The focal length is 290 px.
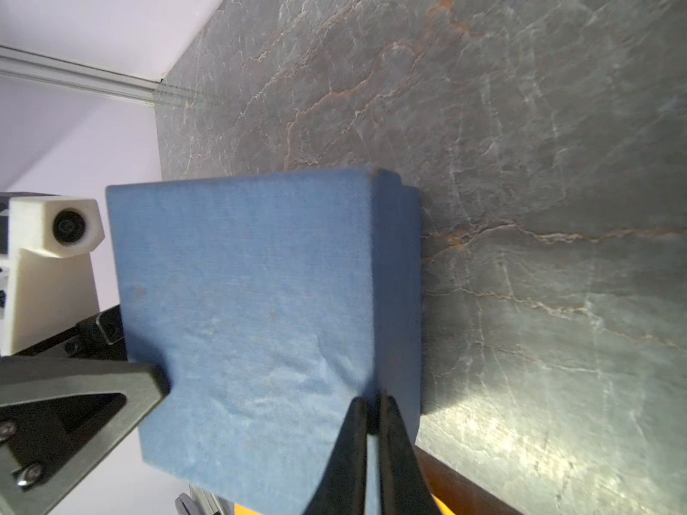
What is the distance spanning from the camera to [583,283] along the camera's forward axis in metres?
0.099

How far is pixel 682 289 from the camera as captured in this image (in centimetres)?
8.0

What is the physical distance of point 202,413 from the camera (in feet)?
0.442

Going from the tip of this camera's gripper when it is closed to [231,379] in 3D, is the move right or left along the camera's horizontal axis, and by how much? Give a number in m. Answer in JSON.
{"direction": "left", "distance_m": 0.054}

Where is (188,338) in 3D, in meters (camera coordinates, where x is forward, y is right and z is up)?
(0.132, -0.065, -0.032)

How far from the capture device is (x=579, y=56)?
0.091m

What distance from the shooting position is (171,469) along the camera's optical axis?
0.150 metres

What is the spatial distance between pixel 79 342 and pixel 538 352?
0.831 ft

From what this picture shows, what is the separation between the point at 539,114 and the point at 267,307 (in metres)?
0.124

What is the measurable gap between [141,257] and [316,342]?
91 millimetres

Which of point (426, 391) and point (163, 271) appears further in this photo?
point (426, 391)

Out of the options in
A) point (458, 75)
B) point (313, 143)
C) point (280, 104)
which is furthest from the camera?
point (280, 104)

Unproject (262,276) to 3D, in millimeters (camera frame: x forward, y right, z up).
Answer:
(108, -28, -6)

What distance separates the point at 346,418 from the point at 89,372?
12.2 centimetres

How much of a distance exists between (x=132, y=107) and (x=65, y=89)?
0.296ft

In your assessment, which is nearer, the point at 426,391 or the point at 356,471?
the point at 356,471

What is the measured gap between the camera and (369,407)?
9.4 cm

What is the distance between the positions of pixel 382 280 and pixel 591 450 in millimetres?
105

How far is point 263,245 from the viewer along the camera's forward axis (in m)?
0.106

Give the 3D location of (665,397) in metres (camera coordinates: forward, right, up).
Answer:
(0.086, 0.107, -0.044)

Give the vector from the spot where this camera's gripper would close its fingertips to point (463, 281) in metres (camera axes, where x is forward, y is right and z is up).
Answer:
(0.041, 0.050, 0.036)

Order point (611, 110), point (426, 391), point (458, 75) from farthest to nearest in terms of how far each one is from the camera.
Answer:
point (426, 391) → point (458, 75) → point (611, 110)

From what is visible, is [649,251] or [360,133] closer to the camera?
[649,251]

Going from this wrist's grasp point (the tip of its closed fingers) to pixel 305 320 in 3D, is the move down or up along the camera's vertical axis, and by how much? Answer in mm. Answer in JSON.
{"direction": "up", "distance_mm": 27}

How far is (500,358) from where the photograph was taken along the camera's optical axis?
0.128 meters

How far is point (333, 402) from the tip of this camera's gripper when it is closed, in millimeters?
13

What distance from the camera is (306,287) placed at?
0.100 meters
